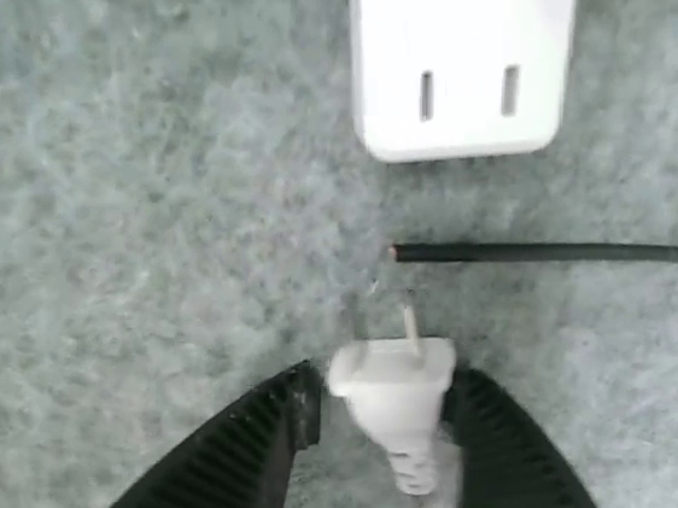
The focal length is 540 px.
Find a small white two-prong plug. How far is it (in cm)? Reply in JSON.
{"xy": [393, 389], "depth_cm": 10.9}
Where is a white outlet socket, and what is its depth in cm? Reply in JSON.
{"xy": [457, 75], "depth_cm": 7.7}
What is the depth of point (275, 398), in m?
0.109
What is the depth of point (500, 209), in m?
0.108
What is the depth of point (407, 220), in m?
0.107
